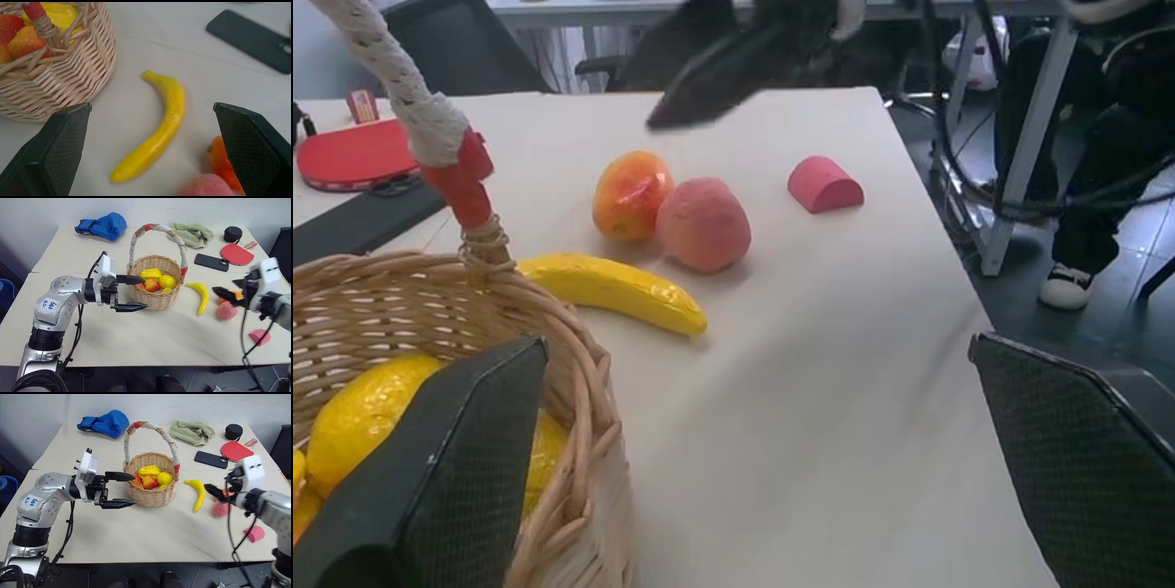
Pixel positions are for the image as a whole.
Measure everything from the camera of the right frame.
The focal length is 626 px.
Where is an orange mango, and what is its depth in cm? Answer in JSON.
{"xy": [632, 192], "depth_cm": 47.5}
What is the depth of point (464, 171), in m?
0.19
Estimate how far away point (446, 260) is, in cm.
26.8
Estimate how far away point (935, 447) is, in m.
0.32
